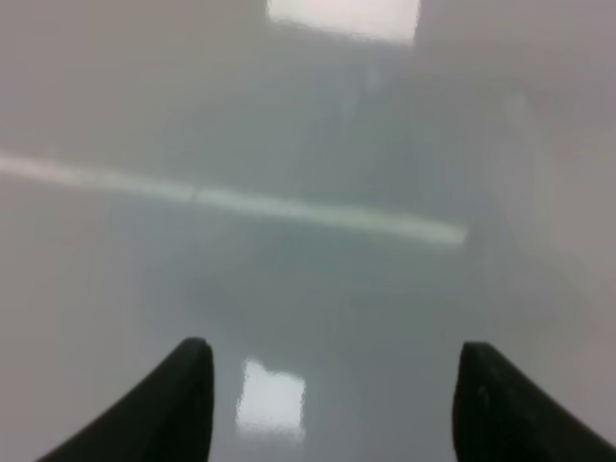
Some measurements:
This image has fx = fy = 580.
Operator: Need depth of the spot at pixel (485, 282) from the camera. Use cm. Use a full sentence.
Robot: The z-distance from the camera to the spot at pixel (485, 282) is 25.3 centimeters.
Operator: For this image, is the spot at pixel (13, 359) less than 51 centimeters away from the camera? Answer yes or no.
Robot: Yes
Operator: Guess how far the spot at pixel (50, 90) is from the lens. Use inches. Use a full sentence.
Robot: The spot at pixel (50, 90) appears at a camera distance of 10.0 inches.
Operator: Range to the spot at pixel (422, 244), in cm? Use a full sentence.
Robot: From where the picture was taken, the spot at pixel (422, 244) is about 25.2 centimeters away.
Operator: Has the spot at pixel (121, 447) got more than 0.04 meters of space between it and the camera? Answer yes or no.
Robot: Yes
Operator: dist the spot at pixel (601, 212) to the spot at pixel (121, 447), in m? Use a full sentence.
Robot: Taking depth into account, the spot at pixel (601, 212) and the spot at pixel (121, 447) are 0.229 meters apart.
